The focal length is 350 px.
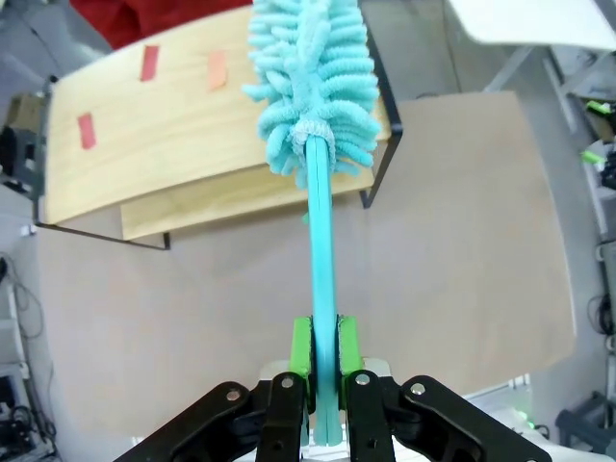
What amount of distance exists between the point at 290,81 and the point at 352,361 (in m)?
0.114

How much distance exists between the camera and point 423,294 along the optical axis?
0.619m

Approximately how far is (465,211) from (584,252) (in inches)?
55.15

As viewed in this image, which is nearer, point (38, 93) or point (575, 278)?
point (575, 278)

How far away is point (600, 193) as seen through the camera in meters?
1.439

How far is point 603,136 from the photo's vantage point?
4.588 ft

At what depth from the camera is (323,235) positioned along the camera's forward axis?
0.445 ft

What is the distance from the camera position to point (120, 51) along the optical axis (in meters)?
0.339

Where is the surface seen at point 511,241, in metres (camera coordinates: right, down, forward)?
(0.391, 0.007, 0.618)

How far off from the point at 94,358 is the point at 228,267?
39.4cm

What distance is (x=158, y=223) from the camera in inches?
19.62

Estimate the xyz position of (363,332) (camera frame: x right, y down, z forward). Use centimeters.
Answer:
(9.0, 17.3, 61.8)

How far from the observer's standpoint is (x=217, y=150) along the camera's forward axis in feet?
1.033

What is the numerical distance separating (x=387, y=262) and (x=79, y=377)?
74.0cm

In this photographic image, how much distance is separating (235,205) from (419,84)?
1.393 m

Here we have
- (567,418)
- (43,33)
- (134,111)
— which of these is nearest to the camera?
(134,111)

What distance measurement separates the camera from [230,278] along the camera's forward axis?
25.39 inches

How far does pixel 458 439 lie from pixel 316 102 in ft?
0.428

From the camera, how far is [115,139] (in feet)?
1.069

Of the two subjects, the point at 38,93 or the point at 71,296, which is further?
the point at 38,93

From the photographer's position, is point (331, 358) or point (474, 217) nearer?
point (331, 358)

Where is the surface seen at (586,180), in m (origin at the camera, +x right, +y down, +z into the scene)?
(1.492, -0.313, 1.482)

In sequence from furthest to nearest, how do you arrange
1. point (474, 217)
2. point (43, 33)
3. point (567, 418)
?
point (43, 33) > point (567, 418) > point (474, 217)
